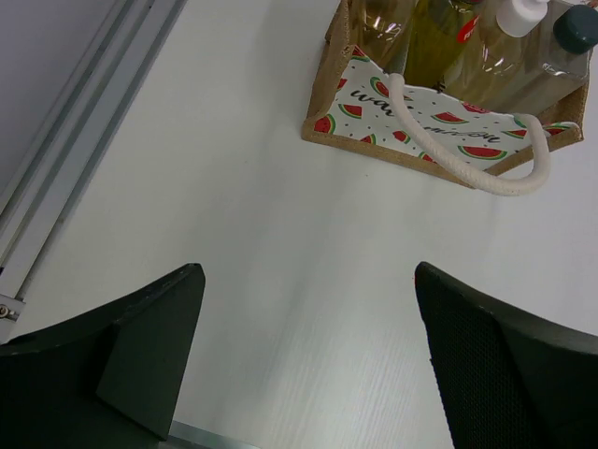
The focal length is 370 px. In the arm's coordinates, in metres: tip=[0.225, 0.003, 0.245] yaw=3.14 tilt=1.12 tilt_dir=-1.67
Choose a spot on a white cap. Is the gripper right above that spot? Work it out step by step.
White cap: pixel (518, 16)
Spot straight below the gripper: (266, 297)
Offset right in the picture ≈ 0.172 m
Offset up in the picture ≈ 0.199 m
Picture right, in the arm's axes = (cos(yaw), sin(yaw)) = (cos(3.14), sin(3.14)) = (-1.000, 0.002)
Picture up, in the arm's axes = (-sin(yaw), cos(yaw)) = (-0.002, -1.000)
Move = offset right × picture right + offset up × picture up = 0.172 × (-1.000, 0.002) + 0.199 × (-0.002, -1.000) = (-0.172, -0.199) m
Target = tip + move = (0.225, 0.003) + (-0.172, -0.199) = (0.053, -0.196) m
Length of the move = √((-0.172)² + (-0.199)²) = 0.263 m
Lined up (within 0.02 m)? 0.263 ≥ 0.02, so no
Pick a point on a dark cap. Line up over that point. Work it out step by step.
Dark cap: pixel (576, 27)
Spot straight below the gripper: (266, 297)
Offset right in the picture ≈ 0.217 m
Offset up in the picture ≈ 0.192 m
Picture right, in the arm's axes = (cos(yaw), sin(yaw)) = (cos(3.14), sin(3.14)) = (-1.000, 0.002)
Picture up, in the arm's axes = (-sin(yaw), cos(yaw)) = (-0.002, -1.000)
Move = offset right × picture right + offset up × picture up = 0.217 × (-1.000, 0.002) + 0.192 × (-0.002, -1.000) = (-0.217, -0.192) m
Target = tip + move = (0.225, 0.003) + (-0.217, -0.192) = (0.008, -0.189) m
Length of the move = √((-0.217)² + (-0.192)²) = 0.290 m
Lined up to begin with (within 0.02 m)? 0.290 ≥ 0.02, so no
